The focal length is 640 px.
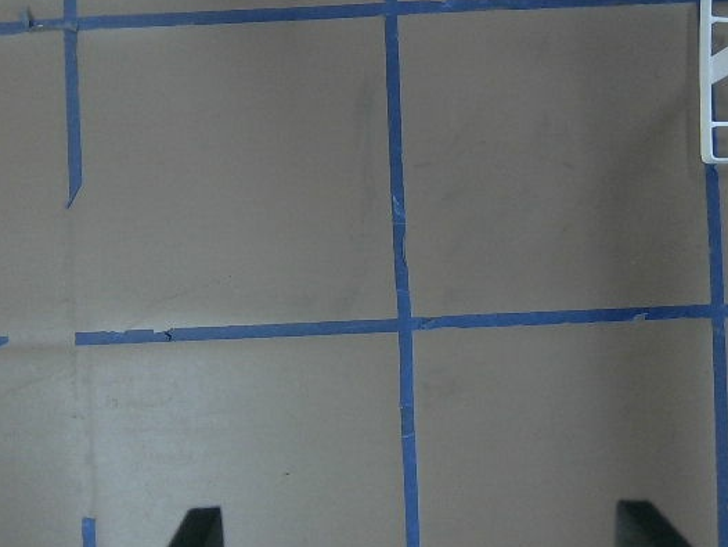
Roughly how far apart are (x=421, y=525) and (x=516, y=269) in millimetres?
207

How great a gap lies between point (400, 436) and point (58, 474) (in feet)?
0.858

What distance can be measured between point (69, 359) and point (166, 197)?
143 millimetres

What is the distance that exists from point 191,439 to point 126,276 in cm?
13.3

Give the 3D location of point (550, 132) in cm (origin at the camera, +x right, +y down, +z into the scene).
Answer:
(14.0, -10.6, 48.7)

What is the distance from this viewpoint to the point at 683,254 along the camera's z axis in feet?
1.591

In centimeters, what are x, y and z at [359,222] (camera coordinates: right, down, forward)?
(-0.4, -3.9, 48.7)

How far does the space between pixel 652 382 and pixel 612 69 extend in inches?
9.37

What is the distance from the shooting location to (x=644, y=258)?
485mm

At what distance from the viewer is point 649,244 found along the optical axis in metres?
0.485

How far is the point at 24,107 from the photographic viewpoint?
0.491m

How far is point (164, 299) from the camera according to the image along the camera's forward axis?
488 millimetres

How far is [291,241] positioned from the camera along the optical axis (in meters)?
0.488

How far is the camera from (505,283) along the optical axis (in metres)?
0.486

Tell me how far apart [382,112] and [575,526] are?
0.345 metres

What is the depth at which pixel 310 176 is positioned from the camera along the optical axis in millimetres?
488

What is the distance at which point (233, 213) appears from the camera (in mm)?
488

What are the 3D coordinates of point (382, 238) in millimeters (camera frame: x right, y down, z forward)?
(14, -26, 487)
